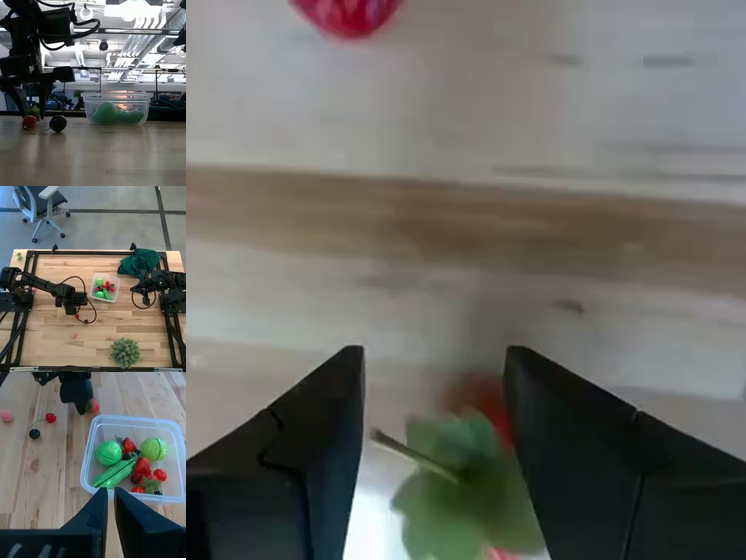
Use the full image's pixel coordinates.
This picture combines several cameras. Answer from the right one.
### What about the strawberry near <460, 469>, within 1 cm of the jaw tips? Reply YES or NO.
NO

